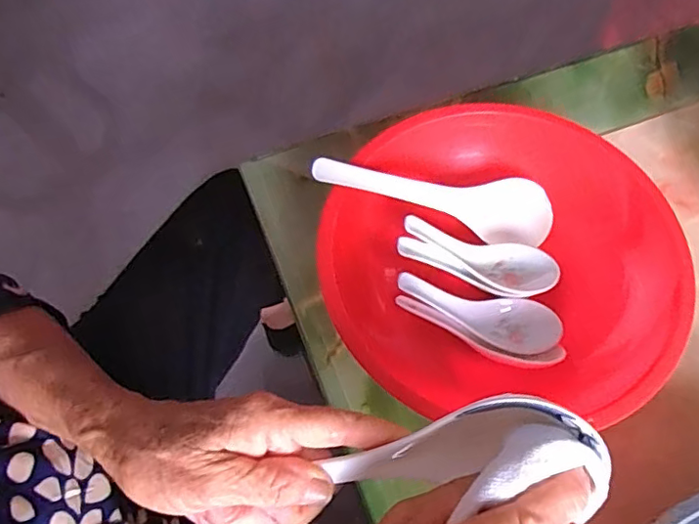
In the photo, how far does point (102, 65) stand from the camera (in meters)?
1.683

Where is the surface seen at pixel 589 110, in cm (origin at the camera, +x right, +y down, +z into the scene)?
(23.3, -14.6, 51.8)

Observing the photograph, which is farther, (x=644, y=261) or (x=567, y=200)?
(x=567, y=200)

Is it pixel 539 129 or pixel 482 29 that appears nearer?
pixel 539 129

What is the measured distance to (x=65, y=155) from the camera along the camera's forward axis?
167.8cm

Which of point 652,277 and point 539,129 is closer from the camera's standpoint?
point 652,277

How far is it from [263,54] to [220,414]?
4.615ft

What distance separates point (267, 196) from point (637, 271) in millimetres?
312

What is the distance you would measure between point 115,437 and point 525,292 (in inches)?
11.43

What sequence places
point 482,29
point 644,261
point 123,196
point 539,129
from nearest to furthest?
point 644,261, point 539,129, point 482,29, point 123,196

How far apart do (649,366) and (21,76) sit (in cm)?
189.5

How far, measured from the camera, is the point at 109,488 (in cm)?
35.2

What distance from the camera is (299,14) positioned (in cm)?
141.9

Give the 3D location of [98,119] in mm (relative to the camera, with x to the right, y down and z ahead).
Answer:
(-735, -419, 1681)

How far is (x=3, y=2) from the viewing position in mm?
1688

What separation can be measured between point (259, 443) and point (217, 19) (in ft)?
4.871

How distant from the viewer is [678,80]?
542 mm

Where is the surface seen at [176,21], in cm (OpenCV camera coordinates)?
(-47.7, -67.0, 157.1)

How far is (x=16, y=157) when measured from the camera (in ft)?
5.431

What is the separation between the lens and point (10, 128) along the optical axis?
1.618 meters

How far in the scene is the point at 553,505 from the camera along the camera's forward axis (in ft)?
0.711

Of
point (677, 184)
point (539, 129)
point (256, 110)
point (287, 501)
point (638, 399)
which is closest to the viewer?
point (287, 501)

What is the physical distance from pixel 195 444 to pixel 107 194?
1.643 meters
